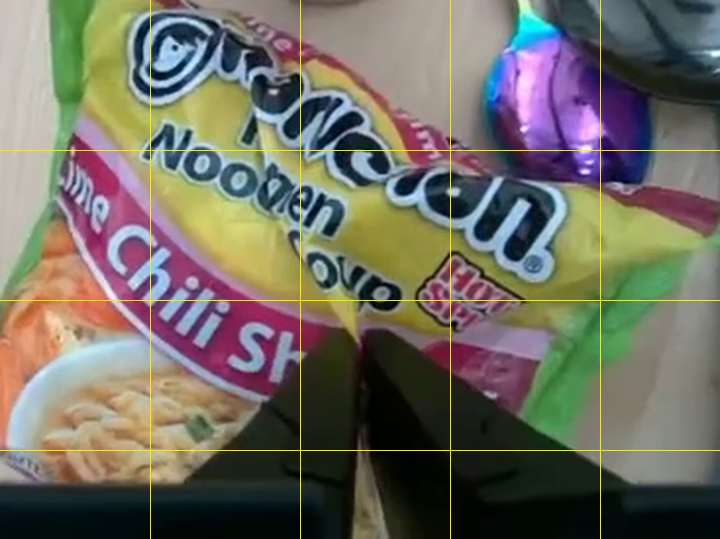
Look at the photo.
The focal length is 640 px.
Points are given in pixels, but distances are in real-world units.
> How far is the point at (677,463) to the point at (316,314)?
They're about 3.3 in apart.
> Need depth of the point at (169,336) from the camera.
4.1 in or so.
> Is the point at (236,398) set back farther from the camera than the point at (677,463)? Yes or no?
no
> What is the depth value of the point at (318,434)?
Around 2.7 in.
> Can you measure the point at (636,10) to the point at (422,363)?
Somewhere around 3.1 in.
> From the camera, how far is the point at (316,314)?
The depth is 4.0 in.
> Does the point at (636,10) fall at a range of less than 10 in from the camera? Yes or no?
yes
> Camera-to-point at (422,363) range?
About 3.6 in from the camera.
